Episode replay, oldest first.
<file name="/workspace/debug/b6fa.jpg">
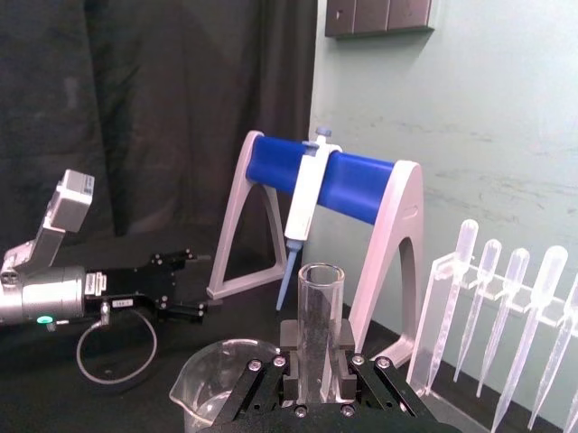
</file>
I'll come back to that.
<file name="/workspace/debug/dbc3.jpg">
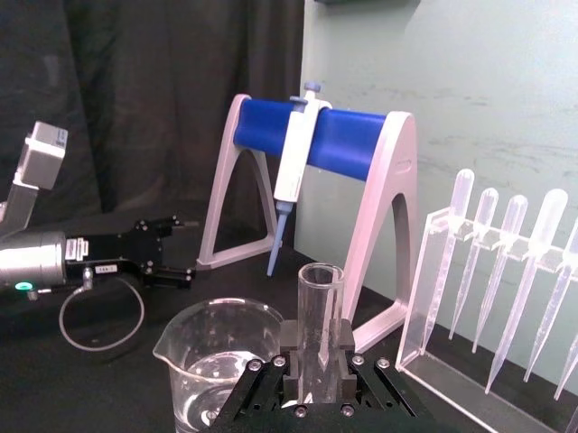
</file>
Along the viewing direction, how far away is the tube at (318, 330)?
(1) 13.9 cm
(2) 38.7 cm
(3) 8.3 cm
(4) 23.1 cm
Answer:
1
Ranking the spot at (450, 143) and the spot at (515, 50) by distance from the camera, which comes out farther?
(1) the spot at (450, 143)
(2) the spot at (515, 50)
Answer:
1
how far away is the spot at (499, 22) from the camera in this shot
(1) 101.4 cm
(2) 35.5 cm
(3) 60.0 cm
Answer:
3
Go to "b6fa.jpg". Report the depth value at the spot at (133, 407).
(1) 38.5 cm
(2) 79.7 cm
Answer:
1
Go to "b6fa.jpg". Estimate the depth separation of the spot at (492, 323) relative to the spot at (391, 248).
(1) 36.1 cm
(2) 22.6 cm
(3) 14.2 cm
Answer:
1
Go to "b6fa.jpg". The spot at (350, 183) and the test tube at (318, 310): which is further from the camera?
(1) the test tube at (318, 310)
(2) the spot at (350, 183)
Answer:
2
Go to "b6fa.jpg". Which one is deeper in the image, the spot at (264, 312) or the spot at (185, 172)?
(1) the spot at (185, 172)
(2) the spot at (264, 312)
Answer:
1
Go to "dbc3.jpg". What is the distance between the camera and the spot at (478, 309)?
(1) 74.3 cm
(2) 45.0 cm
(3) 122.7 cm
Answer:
1
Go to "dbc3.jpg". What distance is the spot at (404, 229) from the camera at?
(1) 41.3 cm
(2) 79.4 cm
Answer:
1
